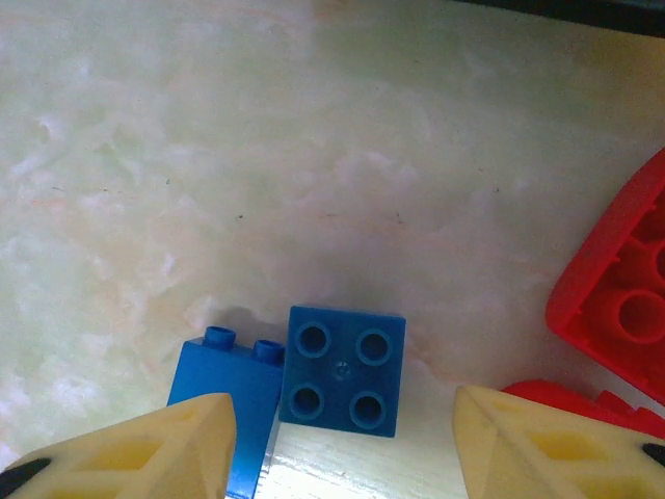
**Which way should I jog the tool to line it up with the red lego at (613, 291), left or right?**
Right.

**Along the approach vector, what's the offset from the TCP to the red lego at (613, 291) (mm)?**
20 mm.

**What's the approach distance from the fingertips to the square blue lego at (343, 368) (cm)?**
1.5 cm.

